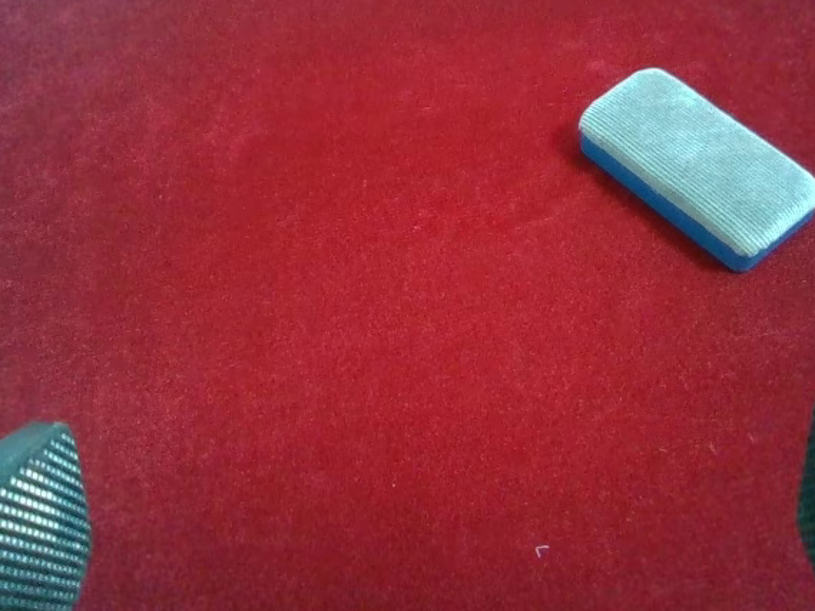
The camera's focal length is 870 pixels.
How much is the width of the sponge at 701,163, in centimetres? Roughly 5.6 centimetres.
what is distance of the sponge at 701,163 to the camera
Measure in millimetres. Roughly 409 millimetres.
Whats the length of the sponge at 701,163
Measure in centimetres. Roughly 11.3 centimetres.
